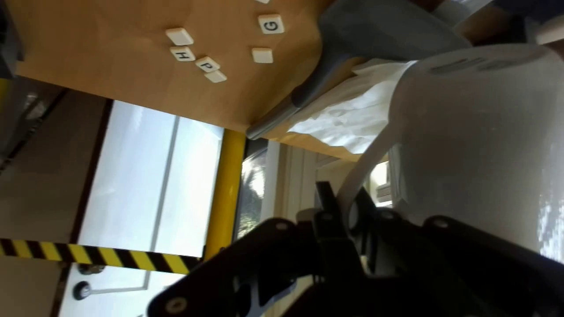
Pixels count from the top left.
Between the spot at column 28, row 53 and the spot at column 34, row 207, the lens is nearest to the spot at column 28, row 53.
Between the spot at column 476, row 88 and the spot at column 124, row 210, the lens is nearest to the spot at column 476, row 88.
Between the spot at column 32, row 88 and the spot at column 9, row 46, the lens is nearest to the spot at column 9, row 46.
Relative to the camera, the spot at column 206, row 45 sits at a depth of thirty-one centimetres.
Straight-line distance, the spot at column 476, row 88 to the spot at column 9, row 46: thirty-eight centimetres.
